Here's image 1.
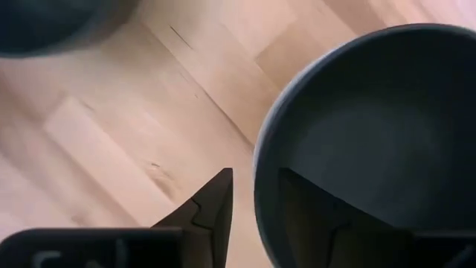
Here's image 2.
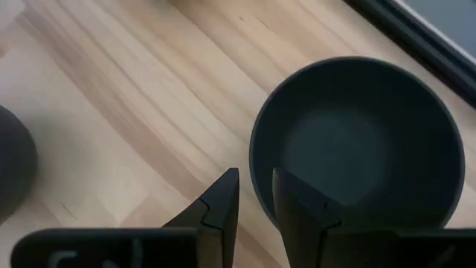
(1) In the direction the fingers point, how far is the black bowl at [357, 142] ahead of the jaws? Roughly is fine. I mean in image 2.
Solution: about 5 inches
